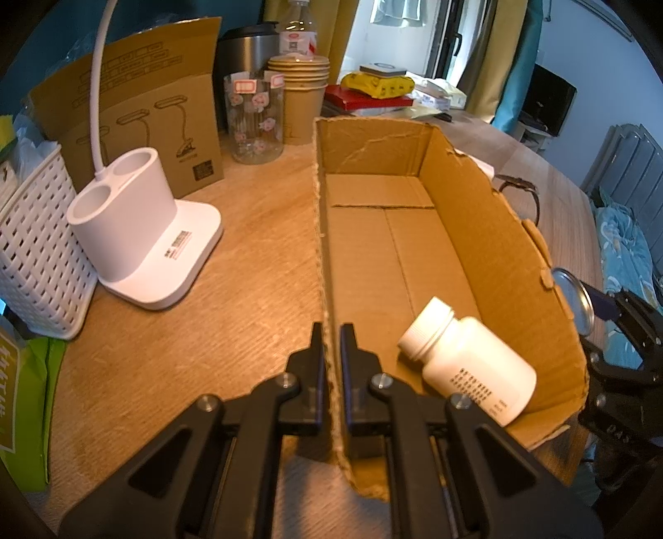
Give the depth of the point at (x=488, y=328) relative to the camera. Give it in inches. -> around 5.9in
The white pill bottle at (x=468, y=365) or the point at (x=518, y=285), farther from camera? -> the point at (x=518, y=285)
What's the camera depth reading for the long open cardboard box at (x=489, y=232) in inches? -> around 6.1in
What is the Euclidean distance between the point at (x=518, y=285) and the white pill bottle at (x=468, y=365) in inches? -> around 2.8in
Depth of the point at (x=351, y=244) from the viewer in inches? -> around 7.8in
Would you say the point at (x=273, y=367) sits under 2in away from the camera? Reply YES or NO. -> NO
